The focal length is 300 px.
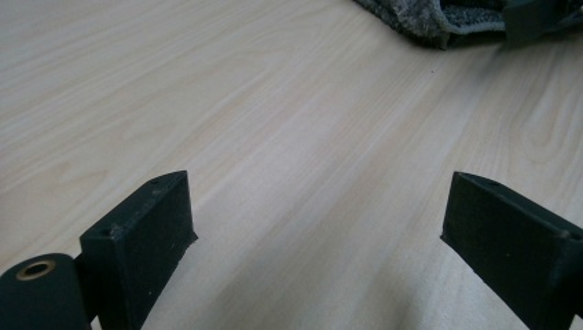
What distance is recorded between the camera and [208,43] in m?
0.22

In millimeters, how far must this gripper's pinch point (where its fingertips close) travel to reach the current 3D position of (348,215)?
28

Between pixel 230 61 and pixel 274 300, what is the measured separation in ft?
0.53

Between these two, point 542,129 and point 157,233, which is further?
point 542,129

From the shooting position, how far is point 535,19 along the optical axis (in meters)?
0.16

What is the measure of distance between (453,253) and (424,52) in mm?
150

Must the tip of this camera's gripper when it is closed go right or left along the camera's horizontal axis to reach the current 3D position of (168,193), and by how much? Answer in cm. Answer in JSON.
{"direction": "left", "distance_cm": 4.3}

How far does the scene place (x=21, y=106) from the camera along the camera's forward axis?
18.1cm

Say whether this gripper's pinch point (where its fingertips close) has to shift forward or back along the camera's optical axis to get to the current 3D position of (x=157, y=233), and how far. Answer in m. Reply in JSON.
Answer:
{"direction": "back", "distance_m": 0.039}

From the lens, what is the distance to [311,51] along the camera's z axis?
0.21m

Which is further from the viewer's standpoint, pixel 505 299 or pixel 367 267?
pixel 367 267

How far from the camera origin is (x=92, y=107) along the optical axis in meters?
0.18

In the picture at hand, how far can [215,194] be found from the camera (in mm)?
140

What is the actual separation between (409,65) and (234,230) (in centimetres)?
15.9

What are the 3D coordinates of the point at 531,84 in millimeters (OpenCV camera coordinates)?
(151, -51, 186)

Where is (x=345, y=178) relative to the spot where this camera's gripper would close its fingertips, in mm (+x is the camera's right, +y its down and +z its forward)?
(17, -1, 30)

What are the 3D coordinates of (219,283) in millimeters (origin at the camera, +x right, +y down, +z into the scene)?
(-28, 46, 114)

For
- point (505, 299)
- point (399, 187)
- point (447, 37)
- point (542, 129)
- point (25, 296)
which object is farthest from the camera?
point (447, 37)

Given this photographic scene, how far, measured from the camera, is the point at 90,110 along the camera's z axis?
0.18m

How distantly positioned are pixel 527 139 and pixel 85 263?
0.20 meters

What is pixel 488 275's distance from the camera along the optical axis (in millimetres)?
79

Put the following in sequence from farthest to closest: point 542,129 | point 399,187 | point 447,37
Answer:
point 447,37, point 542,129, point 399,187

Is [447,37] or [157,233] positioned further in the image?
[447,37]

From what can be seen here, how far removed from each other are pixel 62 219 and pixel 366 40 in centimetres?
21.6

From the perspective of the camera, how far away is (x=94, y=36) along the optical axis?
0.759 ft

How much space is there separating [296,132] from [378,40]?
0.369 ft

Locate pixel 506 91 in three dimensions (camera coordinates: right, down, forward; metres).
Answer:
(0.133, -0.046, 0.183)
